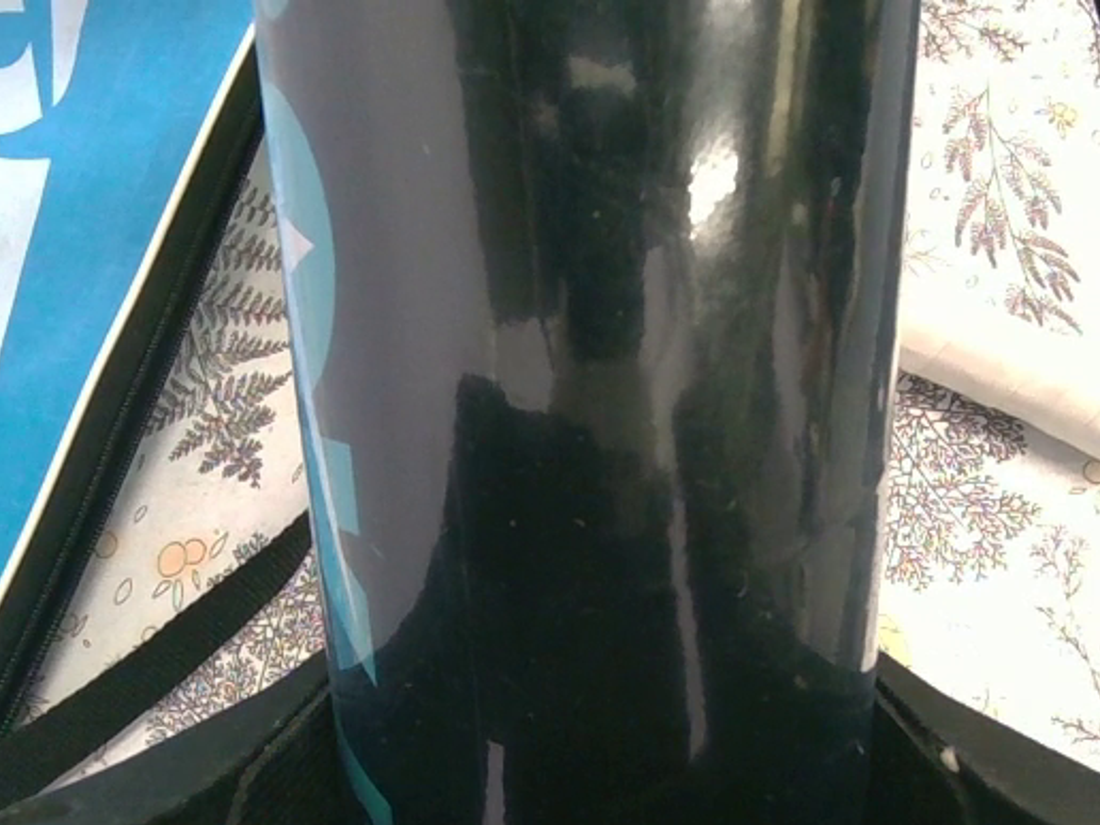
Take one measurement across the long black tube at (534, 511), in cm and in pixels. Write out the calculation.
True size ~ 5.5 cm
Edge pixels: (318, 511), (879, 511)
Size in pixels = 879 - 318 = 561 px
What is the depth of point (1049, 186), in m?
0.301
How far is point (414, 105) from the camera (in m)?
0.071
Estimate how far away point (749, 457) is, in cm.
8.0
